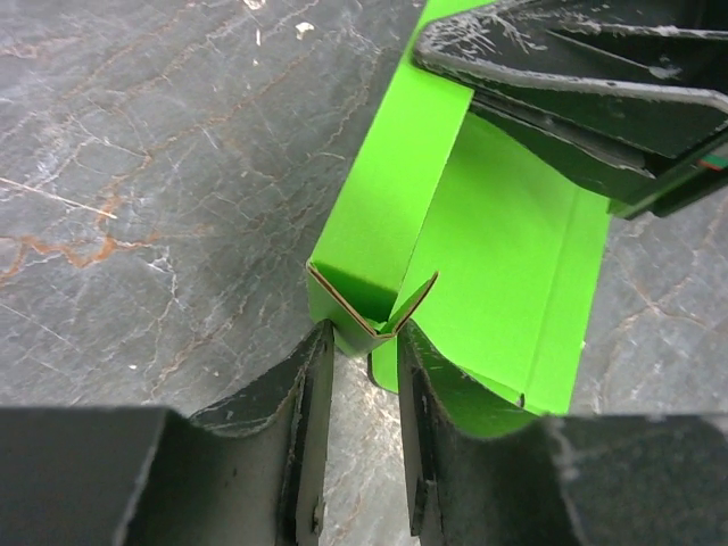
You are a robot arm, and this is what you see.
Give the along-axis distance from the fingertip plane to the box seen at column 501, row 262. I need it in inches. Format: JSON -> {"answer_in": 2.4}
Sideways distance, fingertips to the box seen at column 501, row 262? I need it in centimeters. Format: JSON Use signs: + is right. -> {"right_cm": 6.5}
